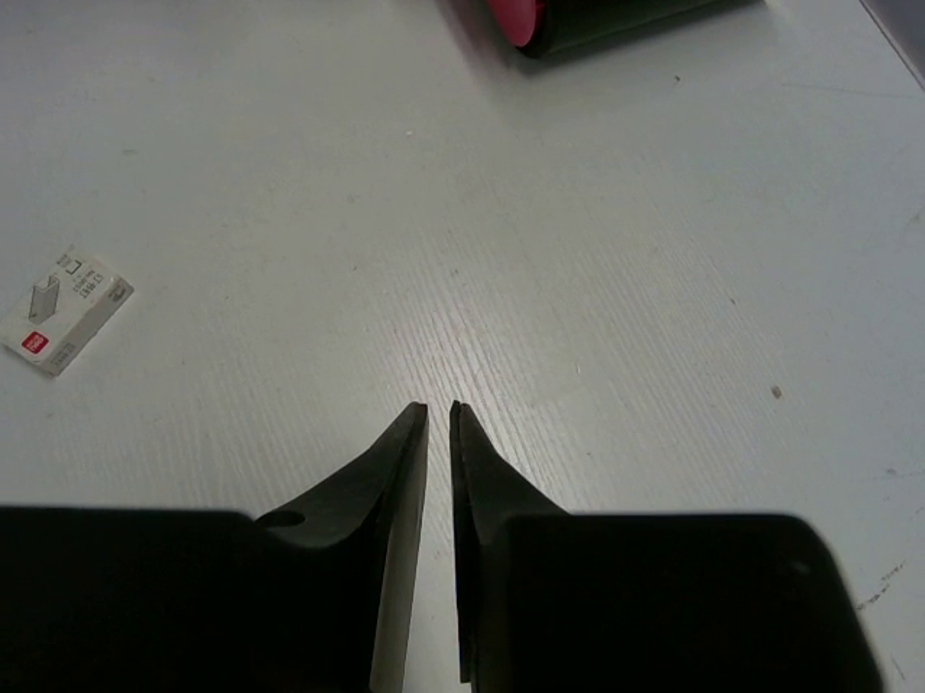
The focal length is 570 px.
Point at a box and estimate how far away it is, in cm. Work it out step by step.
Location: (78, 295)
Opposite edges: (22, 356), (103, 266)
Span in pixels = √((103 − 22)² + (356 − 266)²) = 121 px
Real span ≈ 5.3 cm
Distance = focal length × real span ÷ span in pixels = 570 × 5.3 ÷ 121 = 25.0 cm
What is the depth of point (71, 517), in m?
0.034
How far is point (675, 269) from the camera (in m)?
0.321
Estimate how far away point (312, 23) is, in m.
0.341
